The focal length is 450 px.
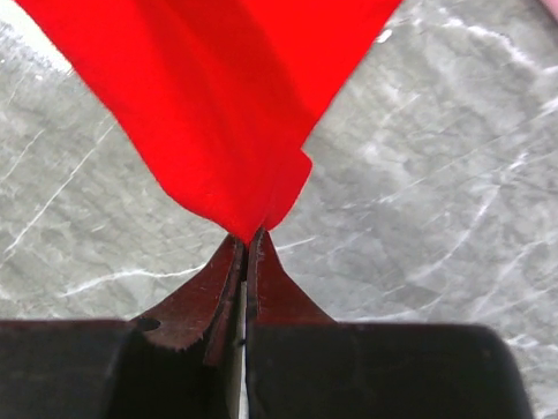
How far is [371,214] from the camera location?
0.742 feet

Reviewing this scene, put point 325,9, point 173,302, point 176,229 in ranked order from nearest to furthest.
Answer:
point 173,302, point 325,9, point 176,229

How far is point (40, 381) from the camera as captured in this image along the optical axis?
32 millimetres

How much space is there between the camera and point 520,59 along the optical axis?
0.676 ft

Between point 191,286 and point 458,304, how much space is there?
191mm

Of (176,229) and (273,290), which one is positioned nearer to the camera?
(273,290)

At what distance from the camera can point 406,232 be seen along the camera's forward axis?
0.757ft

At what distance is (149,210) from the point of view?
0.714 feet

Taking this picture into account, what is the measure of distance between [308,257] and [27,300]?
145 millimetres

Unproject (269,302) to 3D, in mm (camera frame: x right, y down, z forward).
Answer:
(-2, 18, 87)

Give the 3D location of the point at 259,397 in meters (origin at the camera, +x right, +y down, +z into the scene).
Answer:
(-0.001, 0.013, 0.031)

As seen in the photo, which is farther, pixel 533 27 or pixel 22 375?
pixel 533 27

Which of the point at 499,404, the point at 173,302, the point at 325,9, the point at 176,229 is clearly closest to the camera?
the point at 499,404

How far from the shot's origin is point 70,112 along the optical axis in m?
0.20

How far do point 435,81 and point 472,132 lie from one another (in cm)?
3.1

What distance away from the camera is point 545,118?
0.22 m

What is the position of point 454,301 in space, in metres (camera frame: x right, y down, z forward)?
(0.093, 0.049, 0.246)

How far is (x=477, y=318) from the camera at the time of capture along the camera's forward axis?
0.25 metres

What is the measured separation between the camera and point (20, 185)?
8.24 inches

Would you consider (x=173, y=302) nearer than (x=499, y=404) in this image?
No

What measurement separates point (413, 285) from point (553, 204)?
8.1cm
